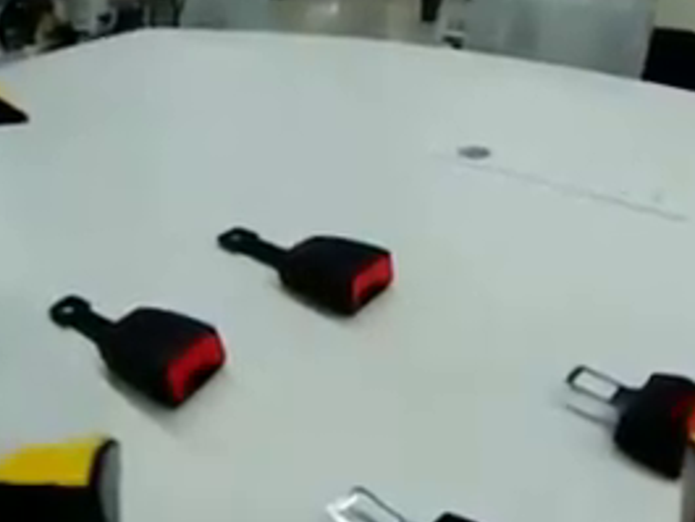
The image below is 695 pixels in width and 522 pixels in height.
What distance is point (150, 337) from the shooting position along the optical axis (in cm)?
30.8

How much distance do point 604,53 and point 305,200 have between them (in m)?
1.051

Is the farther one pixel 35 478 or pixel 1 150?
pixel 1 150

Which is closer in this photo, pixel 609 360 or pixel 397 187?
pixel 609 360

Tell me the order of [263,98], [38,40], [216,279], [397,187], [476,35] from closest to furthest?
[216,279], [397,187], [263,98], [476,35], [38,40]

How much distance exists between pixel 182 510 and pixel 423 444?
0.415ft

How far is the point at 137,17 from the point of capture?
474.3 cm

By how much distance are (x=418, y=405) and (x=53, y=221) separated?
1.345 ft

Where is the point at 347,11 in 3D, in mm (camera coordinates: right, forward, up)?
(-20, 5445, 2634)

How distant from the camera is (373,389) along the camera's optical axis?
313 millimetres

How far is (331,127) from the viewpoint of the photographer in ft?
2.361

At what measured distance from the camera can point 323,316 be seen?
14.64 inches

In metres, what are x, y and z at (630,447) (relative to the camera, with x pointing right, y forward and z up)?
(0.143, 0.247, -0.100)

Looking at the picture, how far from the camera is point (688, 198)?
505 mm

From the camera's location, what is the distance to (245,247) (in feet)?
1.461

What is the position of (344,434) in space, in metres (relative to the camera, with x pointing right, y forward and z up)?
(-0.002, 0.285, -0.093)

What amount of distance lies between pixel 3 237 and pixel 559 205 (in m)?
0.550

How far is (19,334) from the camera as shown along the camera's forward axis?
1.158ft

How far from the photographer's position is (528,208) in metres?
0.497

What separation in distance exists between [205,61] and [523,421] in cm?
111.9

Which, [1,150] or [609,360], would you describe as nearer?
[609,360]

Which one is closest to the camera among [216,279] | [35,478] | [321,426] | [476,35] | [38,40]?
[35,478]

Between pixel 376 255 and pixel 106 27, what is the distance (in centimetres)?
531.6
